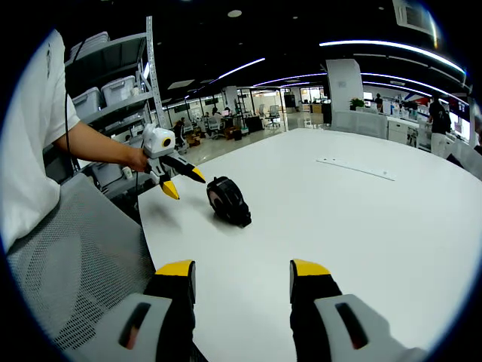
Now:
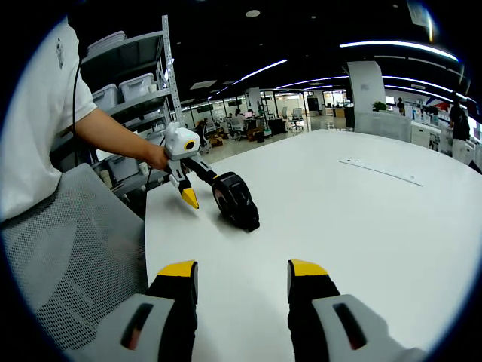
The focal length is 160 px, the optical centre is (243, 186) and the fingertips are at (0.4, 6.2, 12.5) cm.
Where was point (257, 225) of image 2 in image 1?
[249, 221]
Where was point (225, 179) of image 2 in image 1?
[220, 184]
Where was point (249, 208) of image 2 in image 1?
[242, 207]
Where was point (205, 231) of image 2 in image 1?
[203, 230]
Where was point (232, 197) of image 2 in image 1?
[227, 199]
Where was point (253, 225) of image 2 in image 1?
[246, 221]
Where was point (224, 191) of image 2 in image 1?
[220, 194]
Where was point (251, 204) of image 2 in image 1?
[243, 204]
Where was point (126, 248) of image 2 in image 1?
[128, 253]
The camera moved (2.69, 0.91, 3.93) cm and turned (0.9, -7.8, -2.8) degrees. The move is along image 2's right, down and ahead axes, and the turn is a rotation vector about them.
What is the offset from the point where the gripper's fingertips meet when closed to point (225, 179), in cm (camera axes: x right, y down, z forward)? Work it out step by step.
Match in image 1: (220, 184)
Lens distortion: small
Corrected for the turn = (220, 184) rotated by (-0.9, 7.8, 2.8) degrees = (242, 186)
Shift in x = 242 − 225 = 17 px
Pixels from centre = 242 − 243 = -1 px
Depth = (focal length × move right − pixels from centre × move ahead) ÷ shift = (160 × 2.69 − (-1) × 3.93) ÷ 17 = (430.4 − (-3.93)) ÷ 17 = 434.33 ÷ 17 = 25.5 cm
Right of the camera = (x − centre x) × depth ÷ focal length = (225 − 243) × 25.5 ÷ 160 = -2.9 cm
Down from the camera = (y − centre y) × depth ÷ focal length = (179 − 186) × 25.5 ÷ 160 = -1.1 cm
From the fingertips = (right, down, depth) − fingertips = (-2.9, -1.1, 25.5) − (0.4, 6.2, 12.5) = (-3.3, -7.3, 13.0) cm
Between the fingers? no
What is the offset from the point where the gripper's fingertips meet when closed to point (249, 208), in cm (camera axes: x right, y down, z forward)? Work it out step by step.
Match in image 1: (242, 207)
Lens distortion: small
Corrected for the turn = (242, 207) rotated by (-0.9, 7.8, 2.8) degrees = (263, 210)
Shift in x = 263 − 249 = 14 px
Pixels from centre = 263 − 243 = 20 px
Depth = (focal length × move right − pixels from centre × move ahead) ÷ shift = (160 × 2.69 − 20 × 3.93) ÷ 14 = (430.4 − 78.6) ÷ 14 = 351.8 ÷ 14 = 25.1 cm
Right of the camera = (x − centre x) × depth ÷ focal length = (249 − 243) × 25.1 ÷ 160 = 0.9 cm
Down from the camera = (y − centre y) × depth ÷ focal length = (208 − 186) × 25.1 ÷ 160 = 3.5 cm
From the fingertips = (right, down, depth) − fingertips = (0.9, 3.5, 25.1) − (0.4, 6.2, 12.5) = (0.5, -2.7, 12.6) cm
Between the fingers? no
